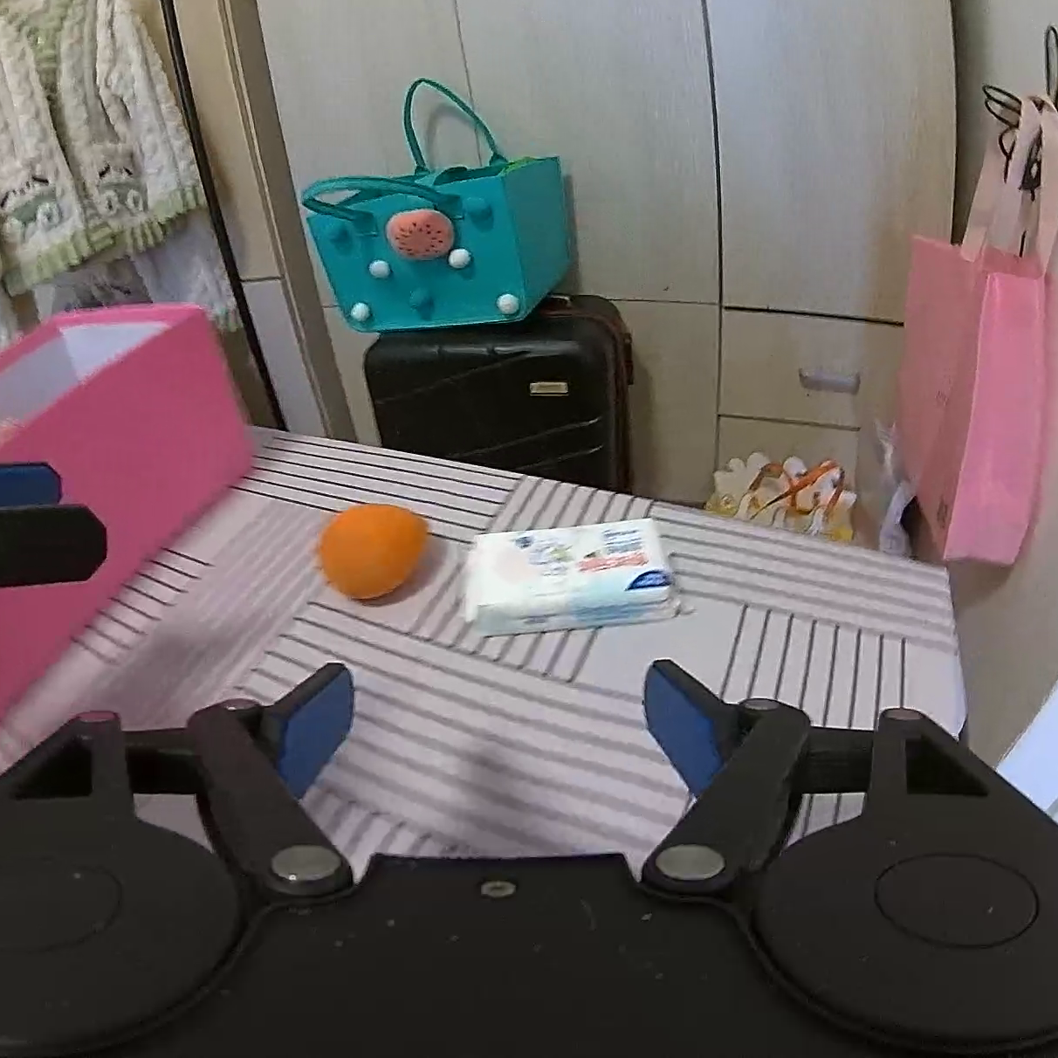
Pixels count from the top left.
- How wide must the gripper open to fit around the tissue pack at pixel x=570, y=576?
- approx. 43 millimetres
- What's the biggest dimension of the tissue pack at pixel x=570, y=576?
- approx. 82 millimetres
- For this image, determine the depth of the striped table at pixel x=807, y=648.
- approx. 234 millimetres
